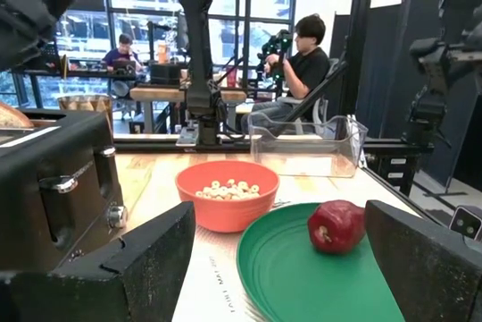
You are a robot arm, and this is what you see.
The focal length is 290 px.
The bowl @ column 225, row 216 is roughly 4.9 inches across.
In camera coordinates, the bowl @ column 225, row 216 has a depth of 14.4 inches.
